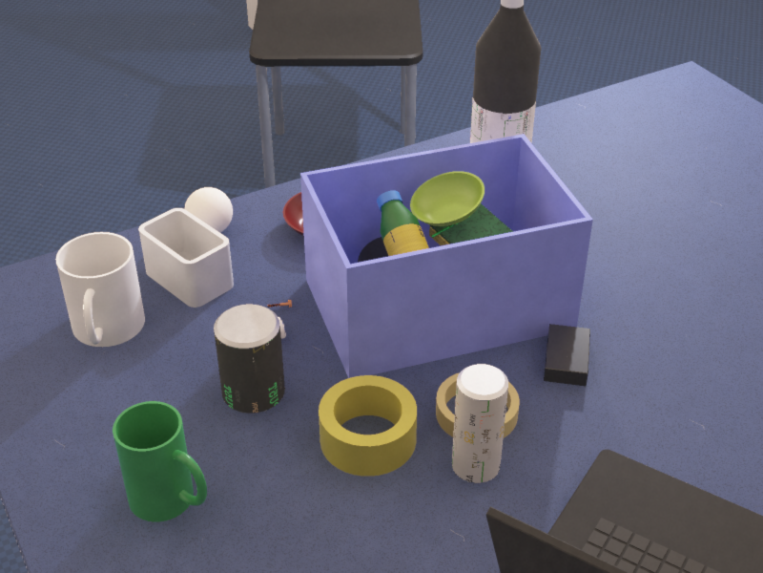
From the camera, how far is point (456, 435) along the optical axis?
3.815 feet

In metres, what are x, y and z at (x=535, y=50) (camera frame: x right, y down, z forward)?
(0.205, -0.314, 1.460)

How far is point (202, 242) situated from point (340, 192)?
0.686ft

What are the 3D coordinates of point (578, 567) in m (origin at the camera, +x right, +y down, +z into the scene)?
(0.158, 0.226, 0.881)

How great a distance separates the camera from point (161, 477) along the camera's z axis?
3.644ft

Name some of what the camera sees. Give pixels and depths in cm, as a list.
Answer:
- can (250, 358): 121.3 cm

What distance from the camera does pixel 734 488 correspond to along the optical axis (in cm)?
118.5

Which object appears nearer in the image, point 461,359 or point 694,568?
point 694,568

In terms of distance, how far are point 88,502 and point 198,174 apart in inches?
81.67

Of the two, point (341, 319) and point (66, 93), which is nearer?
point (341, 319)

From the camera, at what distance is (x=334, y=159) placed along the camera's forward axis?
321.7 centimetres

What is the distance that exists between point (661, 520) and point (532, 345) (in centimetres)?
30.2

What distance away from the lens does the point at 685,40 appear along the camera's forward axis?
150.00 inches

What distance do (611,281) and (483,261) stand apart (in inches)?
10.79

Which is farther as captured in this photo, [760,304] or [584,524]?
[760,304]

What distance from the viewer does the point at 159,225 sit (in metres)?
1.46

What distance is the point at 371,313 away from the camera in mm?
1261

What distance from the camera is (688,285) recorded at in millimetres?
1456
